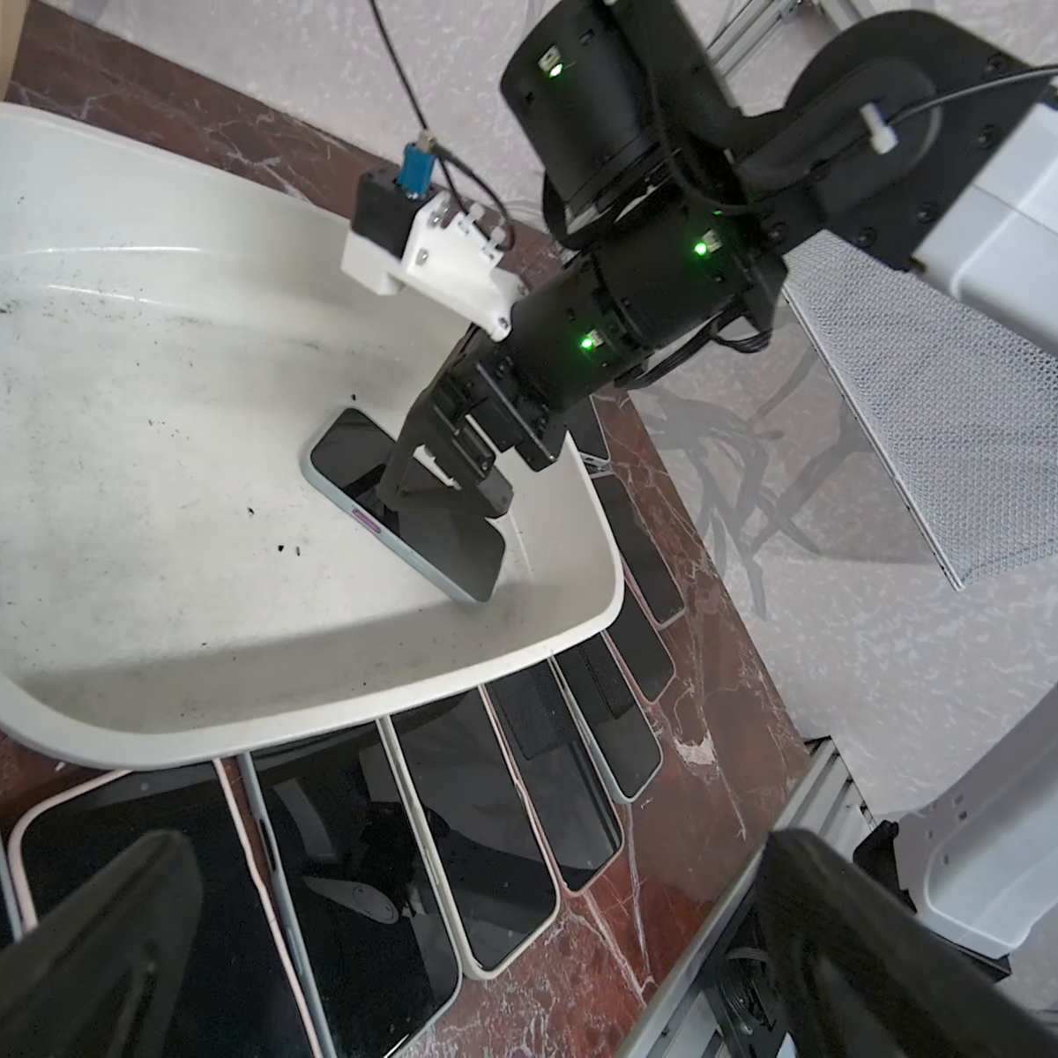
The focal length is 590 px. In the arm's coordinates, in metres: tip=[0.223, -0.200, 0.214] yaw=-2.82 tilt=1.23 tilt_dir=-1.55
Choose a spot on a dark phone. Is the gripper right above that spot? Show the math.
Dark phone: pixel (552, 758)
Where the gripper would land: (134, 944)
Error right in the image ≈ 0.222 m
Error up in the image ≈ 0.105 m
Image right, in the arm's axes = (cos(yaw), sin(yaw)) = (cos(-2.82), sin(-2.82)) = (-0.949, -0.316)
Image up, in the arm's axes = (-sin(yaw), cos(yaw)) = (0.316, -0.949)
Move = error right × image right + error up × image up = 0.222 × (-0.949, -0.316) + 0.105 × (0.316, -0.949) = (-0.177, -0.170) m
Target = tip + move = (0.223, -0.200) + (-0.177, -0.170) = (0.046, -0.370) m
Length of the move = √((-0.177)² + (-0.170)²) = 0.245 m
Lined up (within 0.02 m)? 0.245 ≥ 0.02, so no
